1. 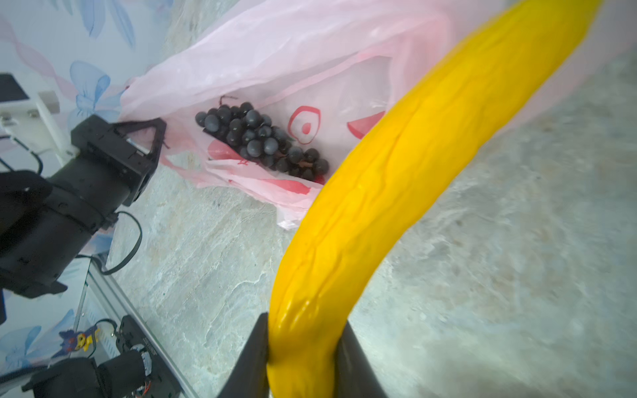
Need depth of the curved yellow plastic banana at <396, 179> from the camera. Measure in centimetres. 6.2 cm
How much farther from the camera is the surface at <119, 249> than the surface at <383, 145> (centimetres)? 44.0 cm
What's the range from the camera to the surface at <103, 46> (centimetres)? 45.8 cm
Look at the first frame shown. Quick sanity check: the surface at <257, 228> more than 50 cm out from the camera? No
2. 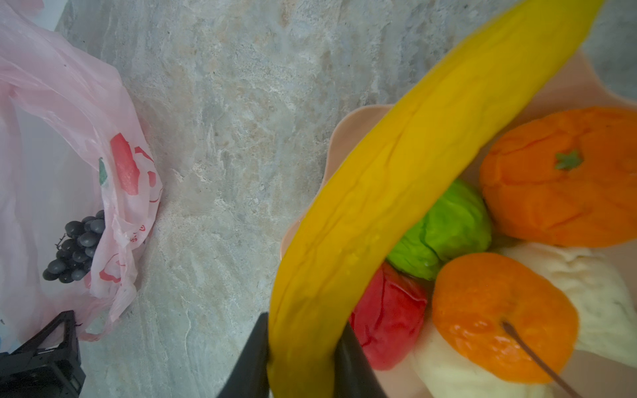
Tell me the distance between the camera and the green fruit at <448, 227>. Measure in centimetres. 12.2 cm
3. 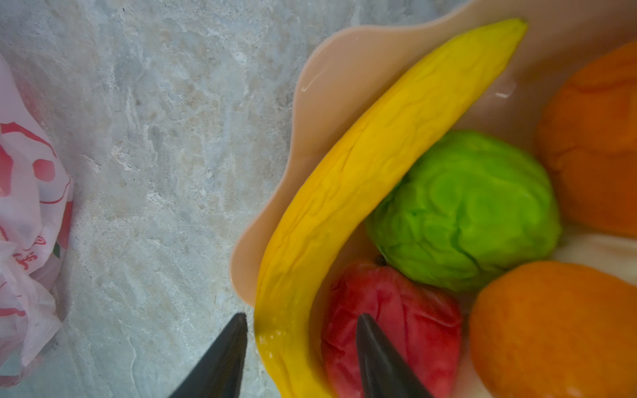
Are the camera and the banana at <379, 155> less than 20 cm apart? Yes
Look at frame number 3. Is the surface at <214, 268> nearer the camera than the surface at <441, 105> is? No
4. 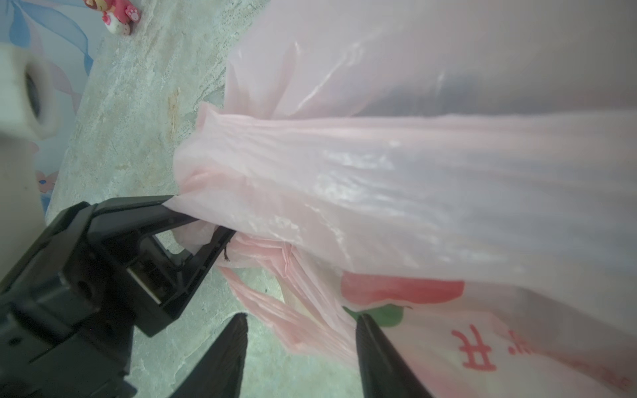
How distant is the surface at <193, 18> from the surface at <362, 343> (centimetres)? 32.1 cm
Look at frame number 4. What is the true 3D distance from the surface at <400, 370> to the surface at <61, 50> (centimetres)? 57.3 cm
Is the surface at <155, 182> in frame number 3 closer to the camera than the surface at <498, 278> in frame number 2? No
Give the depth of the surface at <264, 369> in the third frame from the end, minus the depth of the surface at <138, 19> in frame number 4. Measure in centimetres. -22.5 cm
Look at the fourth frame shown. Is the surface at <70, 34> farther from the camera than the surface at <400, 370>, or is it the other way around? The surface at <70, 34>
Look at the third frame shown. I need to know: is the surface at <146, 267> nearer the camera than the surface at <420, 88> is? No
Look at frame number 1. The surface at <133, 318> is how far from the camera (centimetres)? 45.5 cm
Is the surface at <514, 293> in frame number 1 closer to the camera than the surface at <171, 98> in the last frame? Yes
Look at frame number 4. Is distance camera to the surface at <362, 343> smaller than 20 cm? Yes
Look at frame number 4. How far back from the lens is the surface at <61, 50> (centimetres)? 35.7 cm
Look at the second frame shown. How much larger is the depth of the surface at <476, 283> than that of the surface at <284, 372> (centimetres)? 3.7 cm
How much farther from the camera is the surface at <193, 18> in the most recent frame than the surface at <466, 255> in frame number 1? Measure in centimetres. 4.7 cm
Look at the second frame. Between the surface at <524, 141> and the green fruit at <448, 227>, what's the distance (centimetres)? 5.1 cm
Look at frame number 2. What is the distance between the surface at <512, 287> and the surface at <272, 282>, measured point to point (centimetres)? 20.9 cm
